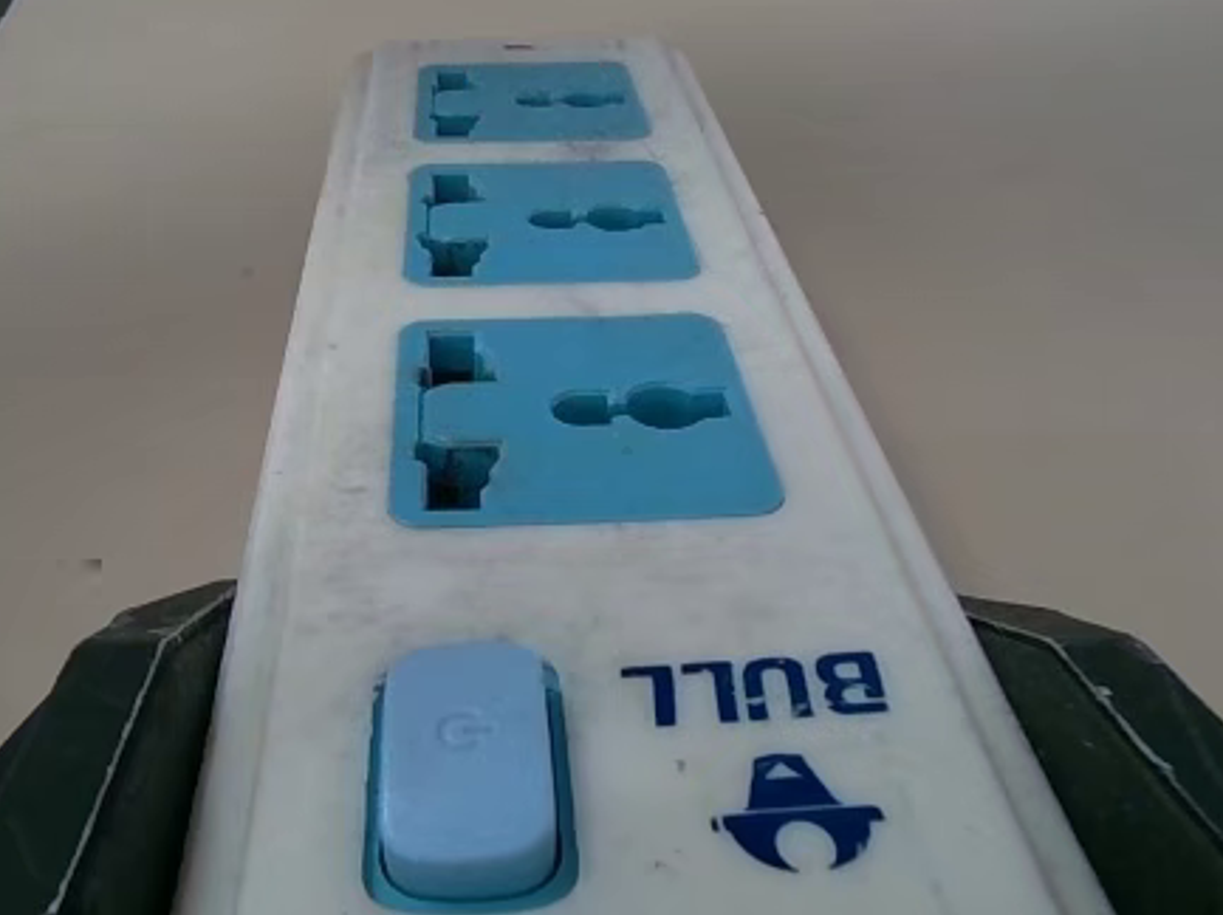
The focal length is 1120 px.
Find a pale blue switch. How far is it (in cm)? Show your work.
Position in the image: (467, 789)
Endpoints: (466, 645), (466, 899)
Span in the image = 899 - 645 = 254 px
Physical span ≈ 1.6 cm
Distance = focal length · physical span / span in the image = 1120 · 1.6 / 254 = 7.1 cm
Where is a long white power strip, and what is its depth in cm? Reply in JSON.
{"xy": [625, 783], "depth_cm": 7.0}
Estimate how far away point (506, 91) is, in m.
0.160
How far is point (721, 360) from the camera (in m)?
0.106
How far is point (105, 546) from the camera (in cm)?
15.5
